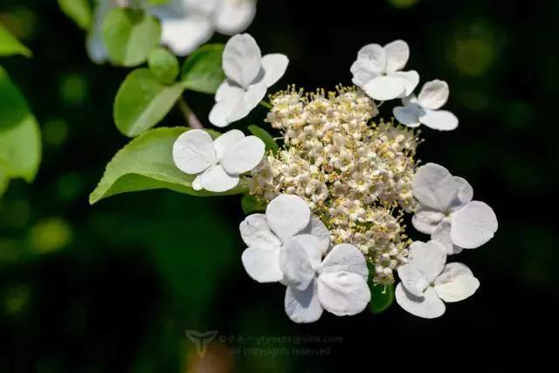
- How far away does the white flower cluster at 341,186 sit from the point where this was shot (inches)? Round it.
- ~10 inches
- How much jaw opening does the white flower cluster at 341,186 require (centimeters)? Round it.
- ~9 centimeters
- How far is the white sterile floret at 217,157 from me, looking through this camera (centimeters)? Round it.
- ~26 centimeters
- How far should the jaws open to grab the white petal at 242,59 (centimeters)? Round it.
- ~1 centimeter
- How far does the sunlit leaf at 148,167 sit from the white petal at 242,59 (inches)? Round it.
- ~2 inches
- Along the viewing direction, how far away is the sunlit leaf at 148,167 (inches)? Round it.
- ~10 inches
